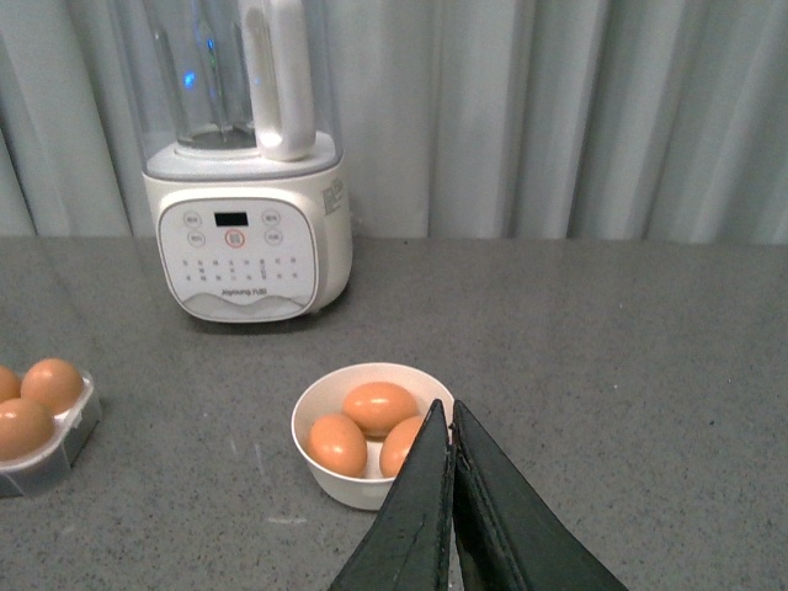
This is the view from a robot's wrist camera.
(1) Right or left: which direction should I push the white blender to widen its gap from the photo's centre line?
Solution: left
(2) In a list sorted by decreasing x-coordinate, would an object exactly at the image centre come after or before the white blender?
Solution: before
